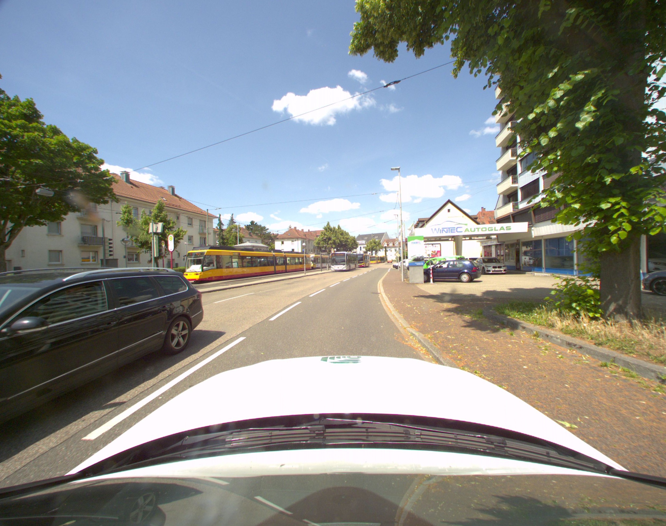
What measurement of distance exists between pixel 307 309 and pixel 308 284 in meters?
9.24

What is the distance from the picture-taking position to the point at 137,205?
107 ft

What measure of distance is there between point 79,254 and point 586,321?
38.9m

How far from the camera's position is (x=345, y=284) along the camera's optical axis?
1737 centimetres

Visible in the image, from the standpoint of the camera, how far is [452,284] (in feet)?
48.3

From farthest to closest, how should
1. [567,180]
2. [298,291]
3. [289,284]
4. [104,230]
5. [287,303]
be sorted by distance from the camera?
[104,230] > [289,284] > [298,291] > [287,303] > [567,180]

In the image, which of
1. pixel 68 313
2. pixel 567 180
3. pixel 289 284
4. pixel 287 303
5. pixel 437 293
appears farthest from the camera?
pixel 289 284

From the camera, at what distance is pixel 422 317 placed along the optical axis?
6614 mm

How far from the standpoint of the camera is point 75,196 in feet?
59.0

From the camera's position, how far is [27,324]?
7.68ft

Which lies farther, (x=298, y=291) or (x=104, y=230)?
(x=104, y=230)

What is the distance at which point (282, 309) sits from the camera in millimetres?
8220

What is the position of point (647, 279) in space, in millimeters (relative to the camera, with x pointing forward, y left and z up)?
(8970, -11148, -628)

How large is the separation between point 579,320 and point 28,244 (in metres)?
37.6

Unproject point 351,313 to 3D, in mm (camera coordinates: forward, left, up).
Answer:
(7576, -420, -1554)

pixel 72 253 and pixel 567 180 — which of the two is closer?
pixel 567 180

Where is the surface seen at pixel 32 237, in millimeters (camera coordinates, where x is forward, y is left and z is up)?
(23187, 28377, 2208)

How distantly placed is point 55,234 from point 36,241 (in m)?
1.76

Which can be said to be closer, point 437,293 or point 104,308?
point 104,308

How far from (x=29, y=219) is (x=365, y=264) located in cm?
5086

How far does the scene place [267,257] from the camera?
104 ft

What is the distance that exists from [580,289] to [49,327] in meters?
7.44

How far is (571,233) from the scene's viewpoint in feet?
13.9
